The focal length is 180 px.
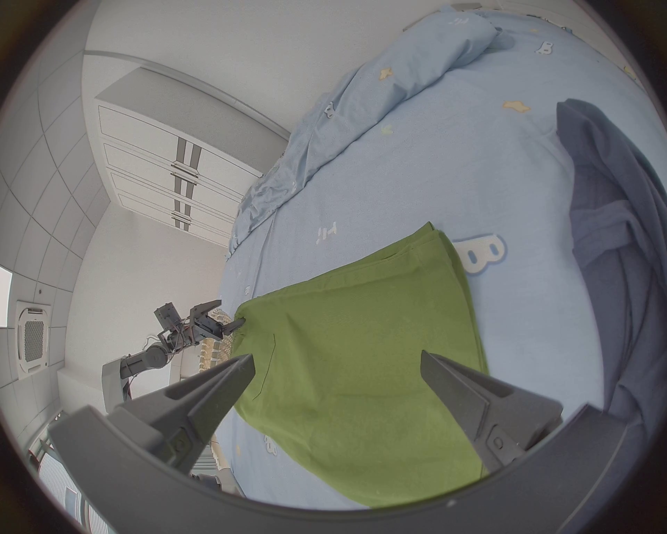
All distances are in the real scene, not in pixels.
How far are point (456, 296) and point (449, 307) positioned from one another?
0.037 ft

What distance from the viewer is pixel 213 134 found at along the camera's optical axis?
0.896 metres

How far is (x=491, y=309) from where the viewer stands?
10.8 cm

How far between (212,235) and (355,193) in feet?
7.674

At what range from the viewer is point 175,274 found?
2.137 m

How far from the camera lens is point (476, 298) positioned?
0.394ft

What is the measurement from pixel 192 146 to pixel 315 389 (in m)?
1.473

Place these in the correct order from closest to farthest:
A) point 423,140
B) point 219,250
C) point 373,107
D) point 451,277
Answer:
point 451,277
point 423,140
point 373,107
point 219,250

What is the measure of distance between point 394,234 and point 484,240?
3.87 inches

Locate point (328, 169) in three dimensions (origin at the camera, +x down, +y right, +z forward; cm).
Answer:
(-23.7, -1.2, 40.2)

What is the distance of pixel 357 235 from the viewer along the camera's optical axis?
0.250 metres

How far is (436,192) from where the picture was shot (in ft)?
0.571

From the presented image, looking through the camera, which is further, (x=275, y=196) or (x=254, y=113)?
(x=254, y=113)

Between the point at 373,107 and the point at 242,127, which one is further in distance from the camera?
the point at 242,127

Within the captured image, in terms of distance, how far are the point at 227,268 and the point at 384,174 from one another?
1.142 m

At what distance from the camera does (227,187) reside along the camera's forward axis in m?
1.245

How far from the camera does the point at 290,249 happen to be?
15.80 inches

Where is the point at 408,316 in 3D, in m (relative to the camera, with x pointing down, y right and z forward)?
(0.044, 0.070, 0.156)

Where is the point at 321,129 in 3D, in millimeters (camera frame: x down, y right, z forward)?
(-362, -31, 400)

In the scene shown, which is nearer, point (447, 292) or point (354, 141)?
point (447, 292)

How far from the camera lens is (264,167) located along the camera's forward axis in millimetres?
1133

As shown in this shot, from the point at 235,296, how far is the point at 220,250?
7.061 feet

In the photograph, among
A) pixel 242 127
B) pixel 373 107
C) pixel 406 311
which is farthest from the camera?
pixel 242 127
